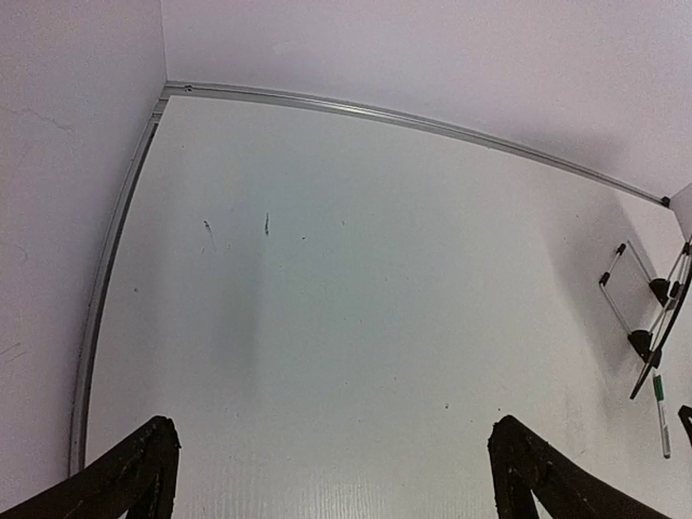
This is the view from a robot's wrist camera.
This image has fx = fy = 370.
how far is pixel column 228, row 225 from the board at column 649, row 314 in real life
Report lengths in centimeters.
67.6 cm
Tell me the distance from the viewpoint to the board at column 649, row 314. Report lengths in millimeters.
472 mm
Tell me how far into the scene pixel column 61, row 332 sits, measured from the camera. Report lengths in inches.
10.0 in
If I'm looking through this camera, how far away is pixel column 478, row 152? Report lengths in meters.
0.521 m
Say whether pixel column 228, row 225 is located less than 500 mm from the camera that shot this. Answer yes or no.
yes
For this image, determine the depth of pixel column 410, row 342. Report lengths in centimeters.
36.2 cm
